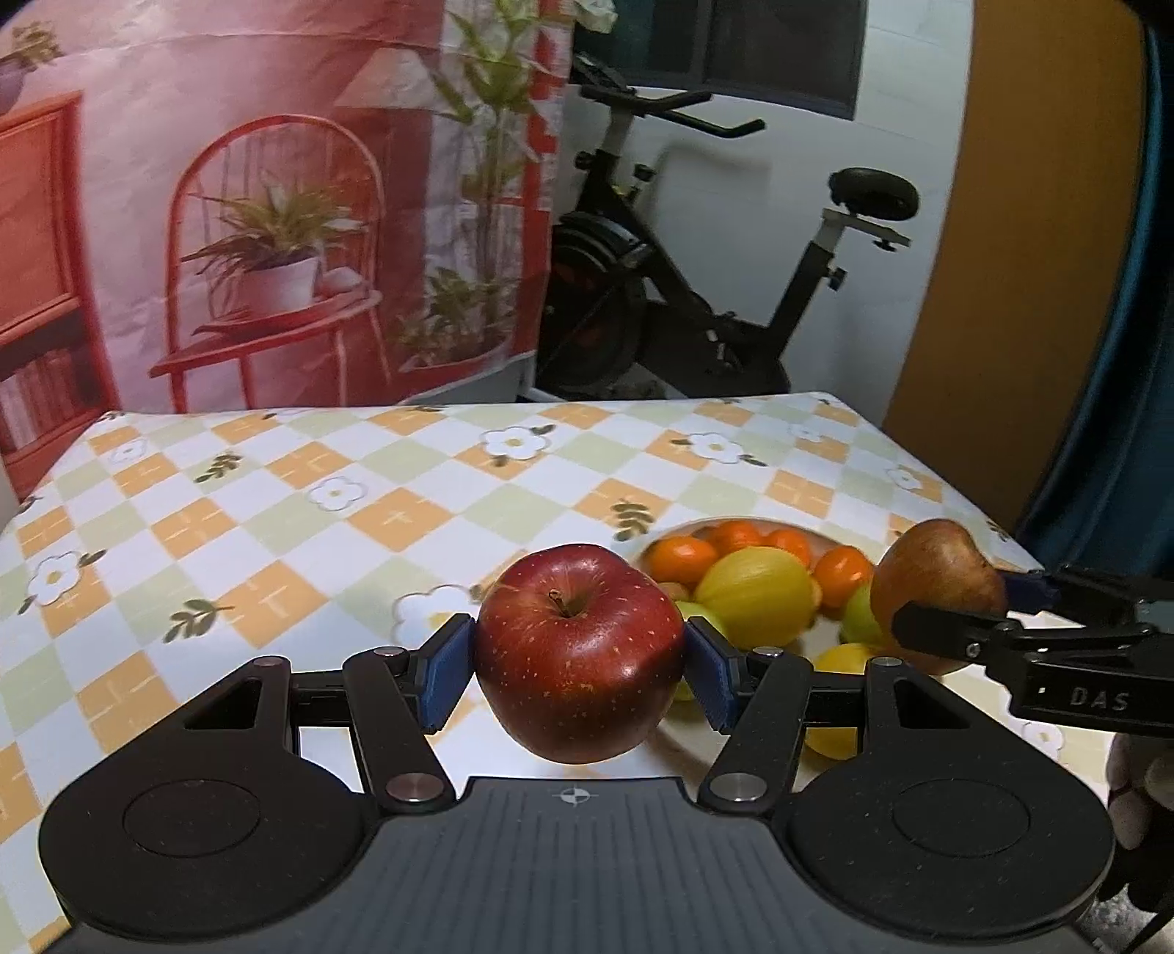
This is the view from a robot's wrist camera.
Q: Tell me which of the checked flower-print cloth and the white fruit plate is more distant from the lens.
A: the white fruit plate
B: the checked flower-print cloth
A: B
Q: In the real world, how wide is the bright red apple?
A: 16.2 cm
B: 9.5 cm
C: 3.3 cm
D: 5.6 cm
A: D
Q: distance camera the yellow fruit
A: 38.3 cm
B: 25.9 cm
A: B
